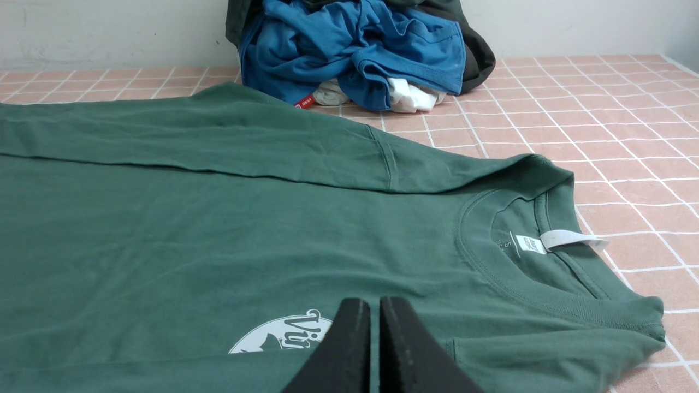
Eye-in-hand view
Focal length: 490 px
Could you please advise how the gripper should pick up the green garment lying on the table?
Pinch an edge and lift gently
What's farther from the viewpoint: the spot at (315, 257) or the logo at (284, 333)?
The spot at (315, 257), I'd say.
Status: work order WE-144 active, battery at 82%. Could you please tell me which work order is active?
WE-144
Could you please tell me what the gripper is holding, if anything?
The gripper does not appear to be holding anything.
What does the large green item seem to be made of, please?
Soft fabric
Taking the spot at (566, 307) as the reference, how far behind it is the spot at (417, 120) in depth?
It's 0.278 m farther away.
